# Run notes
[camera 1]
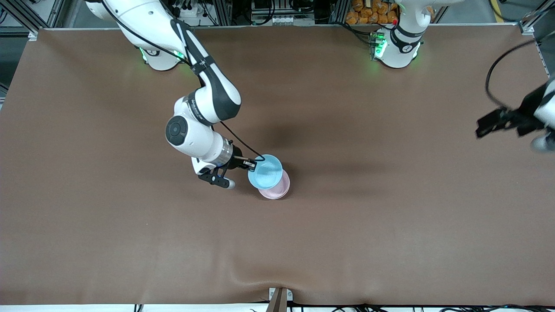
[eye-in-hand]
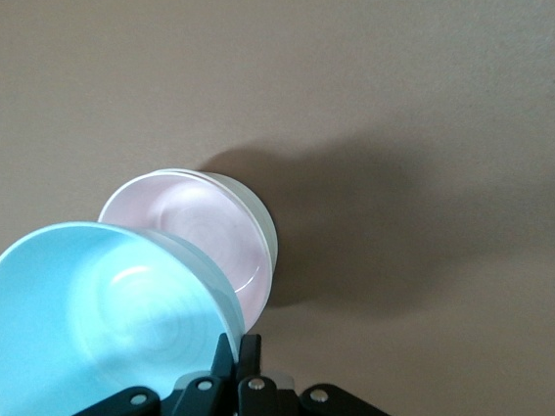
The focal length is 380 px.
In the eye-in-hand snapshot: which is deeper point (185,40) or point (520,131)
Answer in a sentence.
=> Point (185,40) is the farther one.
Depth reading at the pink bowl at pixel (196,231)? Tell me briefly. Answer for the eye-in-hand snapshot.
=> 10.0 inches from the camera.
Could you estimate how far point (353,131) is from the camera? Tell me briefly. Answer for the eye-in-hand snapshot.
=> 9.1 inches or so.
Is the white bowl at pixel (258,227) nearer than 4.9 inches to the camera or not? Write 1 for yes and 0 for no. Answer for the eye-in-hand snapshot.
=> 0
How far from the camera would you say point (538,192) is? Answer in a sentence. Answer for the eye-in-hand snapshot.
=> The depth is 8.1 inches.
